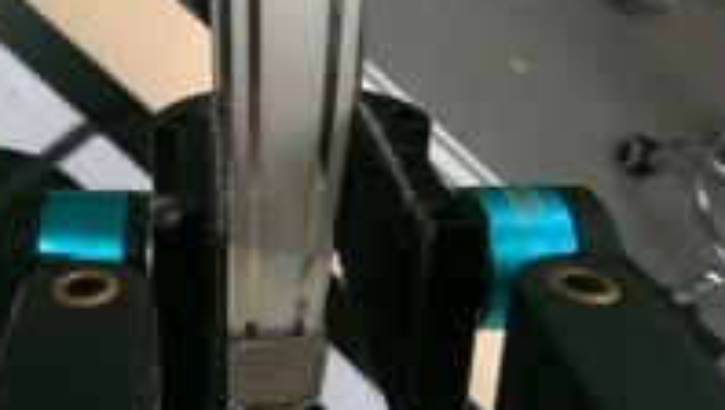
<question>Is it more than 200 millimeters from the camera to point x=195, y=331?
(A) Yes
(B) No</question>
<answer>B</answer>
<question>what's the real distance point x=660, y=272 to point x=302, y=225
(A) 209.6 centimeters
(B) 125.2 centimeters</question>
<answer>B</answer>
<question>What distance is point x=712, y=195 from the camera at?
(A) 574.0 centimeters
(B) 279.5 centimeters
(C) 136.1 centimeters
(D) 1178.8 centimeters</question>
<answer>C</answer>
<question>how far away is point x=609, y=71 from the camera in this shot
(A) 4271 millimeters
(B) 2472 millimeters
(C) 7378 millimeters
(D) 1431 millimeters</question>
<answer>D</answer>
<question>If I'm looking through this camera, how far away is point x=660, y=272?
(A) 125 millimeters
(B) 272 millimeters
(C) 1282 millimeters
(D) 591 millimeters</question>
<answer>C</answer>
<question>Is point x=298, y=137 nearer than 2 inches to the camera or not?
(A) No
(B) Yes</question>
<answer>A</answer>
